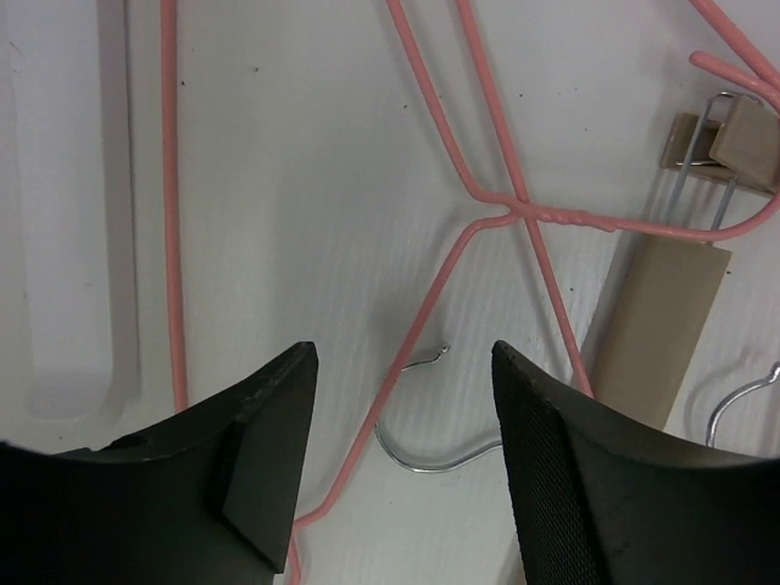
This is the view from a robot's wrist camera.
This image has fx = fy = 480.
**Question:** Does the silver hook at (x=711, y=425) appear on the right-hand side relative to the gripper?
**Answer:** Yes

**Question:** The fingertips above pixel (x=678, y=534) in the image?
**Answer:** Yes

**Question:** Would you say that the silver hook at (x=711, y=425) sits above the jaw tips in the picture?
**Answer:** No

